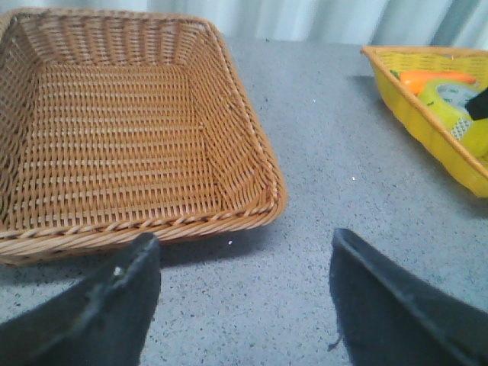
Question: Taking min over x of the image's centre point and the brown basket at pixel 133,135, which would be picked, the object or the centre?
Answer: the object

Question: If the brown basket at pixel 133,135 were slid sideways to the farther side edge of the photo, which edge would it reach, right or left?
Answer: right

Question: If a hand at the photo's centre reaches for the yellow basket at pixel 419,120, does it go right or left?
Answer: right

